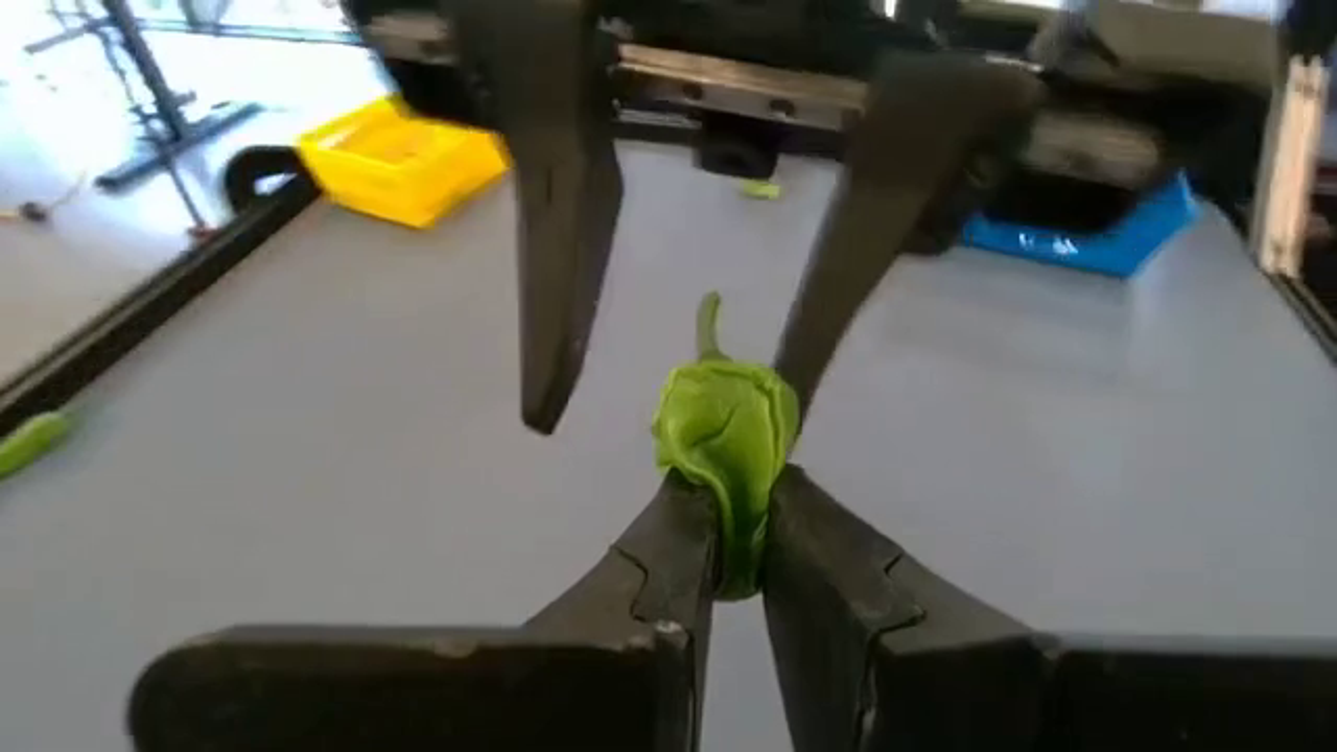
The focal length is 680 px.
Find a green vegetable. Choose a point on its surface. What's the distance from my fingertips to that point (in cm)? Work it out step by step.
Where the fingertips would meet: at (737, 501), depth ~ 11.0 cm
Green vegetable: at (725, 416), depth ~ 10.4 cm
Forward = object depth - fingertip depth = 10.4 - 11.0 = -0.6 cm
Right of the fingertips ~ -0.2 cm
Down from the fingertips ~ -1.4 cm
Total distance = sqrt(forward**2 + right**2 + down**2) = sqrt((-0.6)**2 + (-0.2)**2 + (-1.4)**2) = 1.5 cm
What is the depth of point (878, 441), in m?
0.356
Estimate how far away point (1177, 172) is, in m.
0.131
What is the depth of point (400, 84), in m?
0.157
